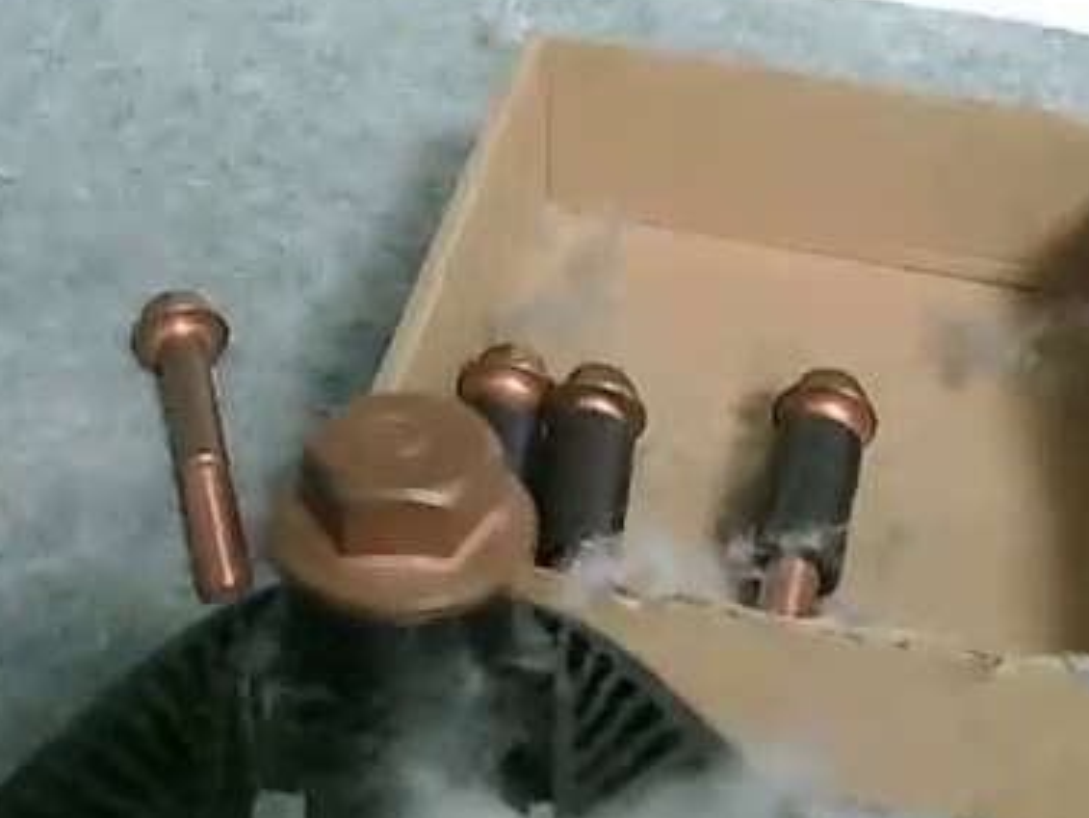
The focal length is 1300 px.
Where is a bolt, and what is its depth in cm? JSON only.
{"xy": [400, 507], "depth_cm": 10.6}
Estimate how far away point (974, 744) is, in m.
0.201
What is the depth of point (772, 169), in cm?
32.2
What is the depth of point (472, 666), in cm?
11.0
